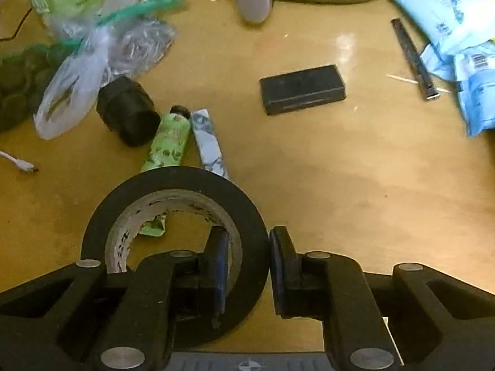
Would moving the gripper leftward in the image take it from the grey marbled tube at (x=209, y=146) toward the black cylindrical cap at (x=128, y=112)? yes
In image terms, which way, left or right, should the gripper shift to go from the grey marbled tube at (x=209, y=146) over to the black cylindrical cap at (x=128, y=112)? left
